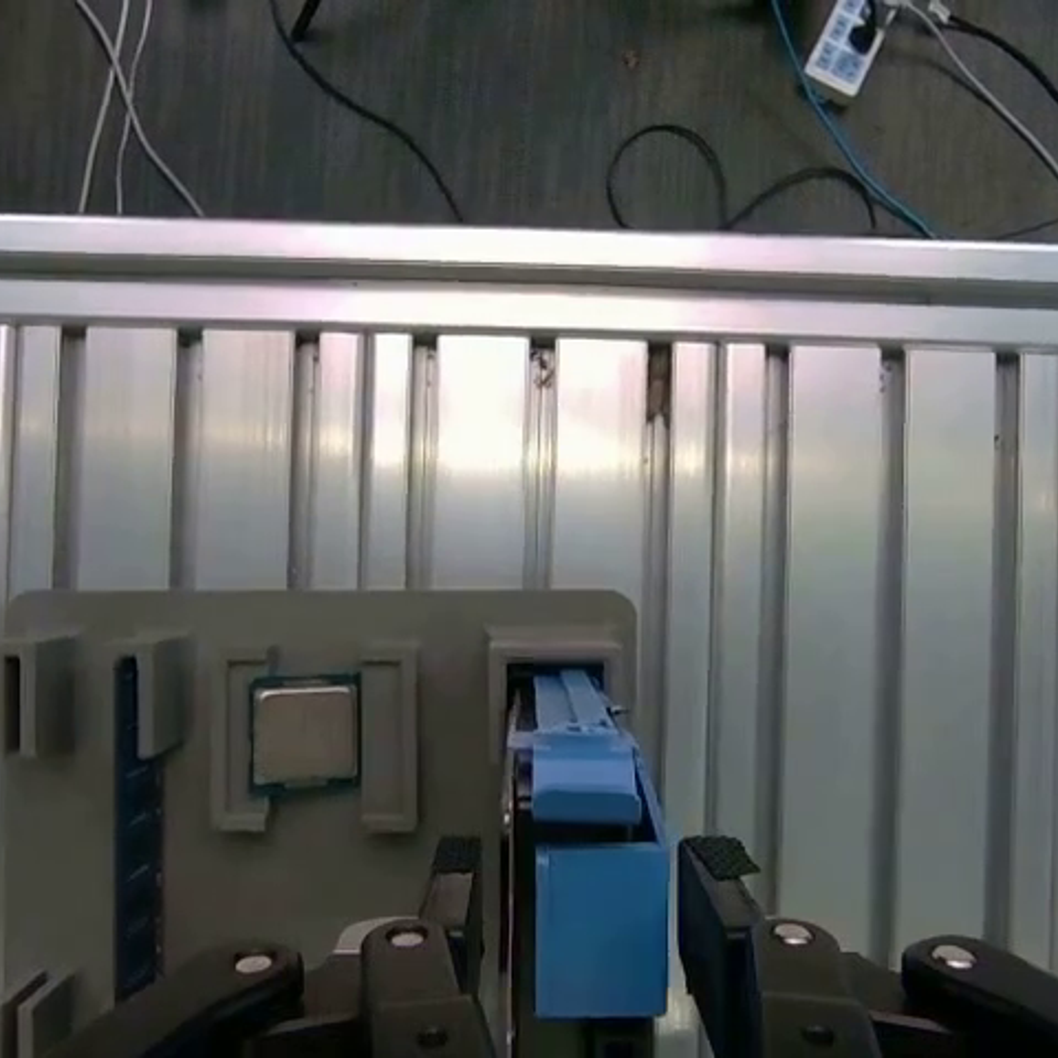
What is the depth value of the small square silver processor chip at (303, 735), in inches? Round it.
11 in
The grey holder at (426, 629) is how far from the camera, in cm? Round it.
28 cm
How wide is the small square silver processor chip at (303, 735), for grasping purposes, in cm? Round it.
3 cm
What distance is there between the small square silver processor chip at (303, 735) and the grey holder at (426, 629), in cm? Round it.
5 cm
